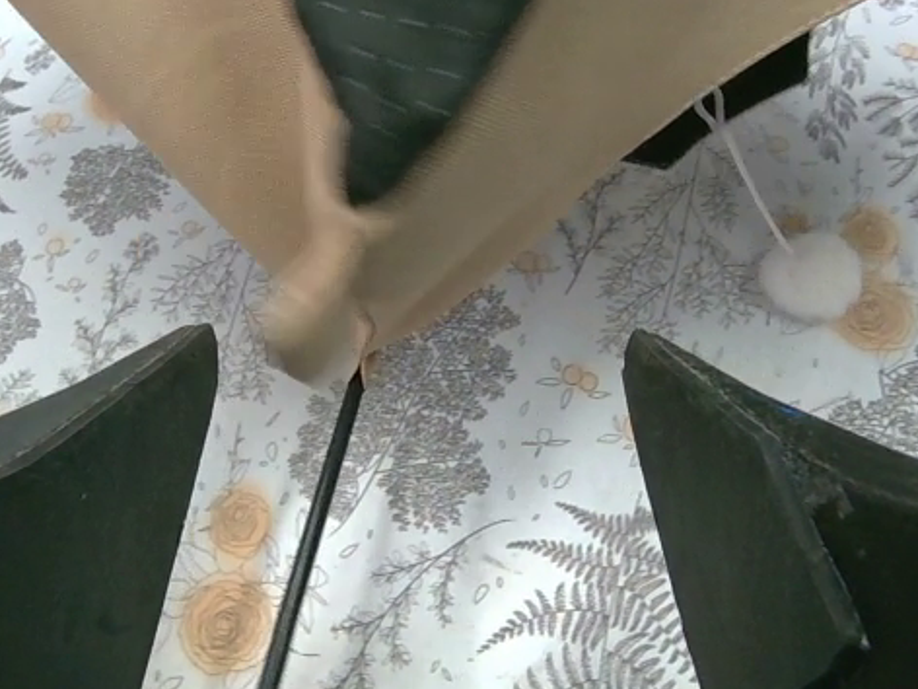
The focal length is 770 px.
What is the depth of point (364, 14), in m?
0.16
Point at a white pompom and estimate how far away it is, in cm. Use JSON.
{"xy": [810, 275], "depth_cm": 36.9}
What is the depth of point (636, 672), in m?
0.31
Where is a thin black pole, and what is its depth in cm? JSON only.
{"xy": [306, 540], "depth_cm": 33.4}
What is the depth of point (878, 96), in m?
0.41
